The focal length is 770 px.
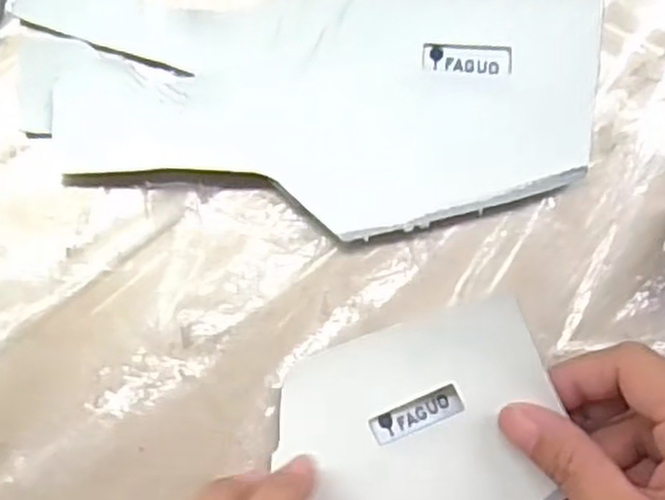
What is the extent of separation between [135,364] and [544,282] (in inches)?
6.44

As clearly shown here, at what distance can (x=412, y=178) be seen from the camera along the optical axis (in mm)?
300

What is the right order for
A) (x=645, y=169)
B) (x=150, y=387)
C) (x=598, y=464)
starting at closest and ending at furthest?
(x=598, y=464) → (x=150, y=387) → (x=645, y=169)

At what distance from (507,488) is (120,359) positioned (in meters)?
0.153

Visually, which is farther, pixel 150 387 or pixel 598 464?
pixel 150 387

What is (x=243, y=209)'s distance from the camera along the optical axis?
302 mm

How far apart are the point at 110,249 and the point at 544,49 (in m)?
0.187

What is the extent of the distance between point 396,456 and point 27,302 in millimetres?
151

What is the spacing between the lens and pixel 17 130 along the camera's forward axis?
0.297 meters

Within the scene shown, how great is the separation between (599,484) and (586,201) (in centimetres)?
11.4

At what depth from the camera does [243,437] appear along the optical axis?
29.1 cm

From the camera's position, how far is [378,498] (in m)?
0.289

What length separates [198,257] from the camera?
294mm

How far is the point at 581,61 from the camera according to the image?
305mm

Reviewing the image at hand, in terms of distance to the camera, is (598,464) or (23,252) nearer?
(598,464)

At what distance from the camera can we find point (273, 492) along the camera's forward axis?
248 mm

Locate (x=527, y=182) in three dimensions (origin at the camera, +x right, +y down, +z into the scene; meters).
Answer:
(0.076, -0.026, 0.303)

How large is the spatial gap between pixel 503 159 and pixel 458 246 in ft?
0.125

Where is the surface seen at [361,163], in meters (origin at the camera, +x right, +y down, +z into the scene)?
(0.011, -0.034, 0.300)

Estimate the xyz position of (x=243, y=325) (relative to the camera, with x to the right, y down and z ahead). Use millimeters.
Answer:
(-35, 29, 296)

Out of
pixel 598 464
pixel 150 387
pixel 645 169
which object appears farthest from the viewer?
pixel 645 169

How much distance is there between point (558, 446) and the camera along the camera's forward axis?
0.864 ft

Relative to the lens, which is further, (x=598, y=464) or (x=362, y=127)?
(x=362, y=127)
